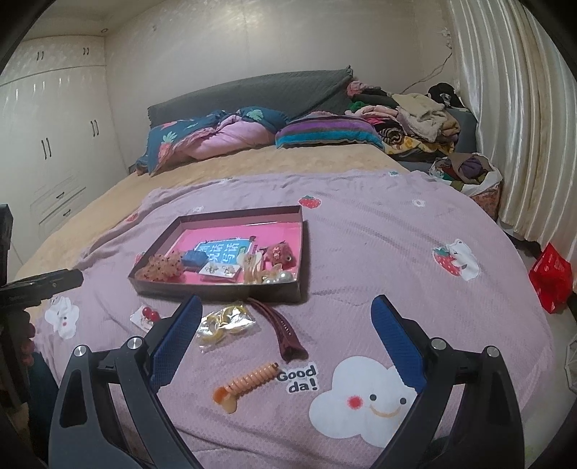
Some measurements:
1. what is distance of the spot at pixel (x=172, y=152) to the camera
1213 millimeters
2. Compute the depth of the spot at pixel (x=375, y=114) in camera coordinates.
1367 millimeters
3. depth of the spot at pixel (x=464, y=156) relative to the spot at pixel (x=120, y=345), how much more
882 millimeters
